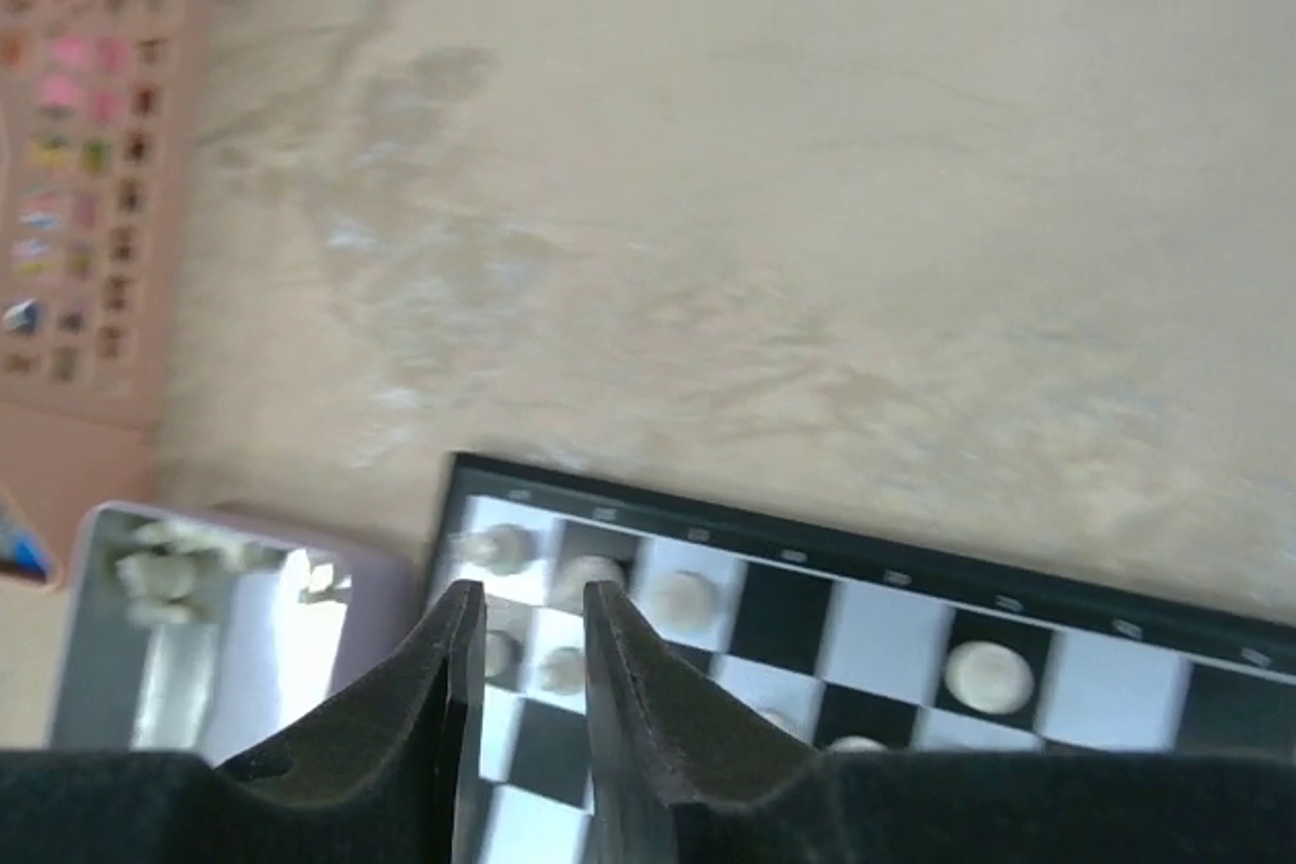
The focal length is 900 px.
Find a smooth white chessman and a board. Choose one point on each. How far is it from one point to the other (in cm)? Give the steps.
Smooth white chessman: pixel (988, 676), depth ≈ 25.9 cm
Board: pixel (855, 631), depth ≈ 27.7 cm
Gap across the image ≈ 3.5 cm
Depth gap = 27.7 - 25.9 = 1.8 cm
Total distance = sqrt(gap across the image^2 + depth gap^2) = sqrt(3.5^2 + 1.8^2) = 3.9 cm
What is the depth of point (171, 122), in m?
0.38
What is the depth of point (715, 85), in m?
0.32
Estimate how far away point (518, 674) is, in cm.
31.0
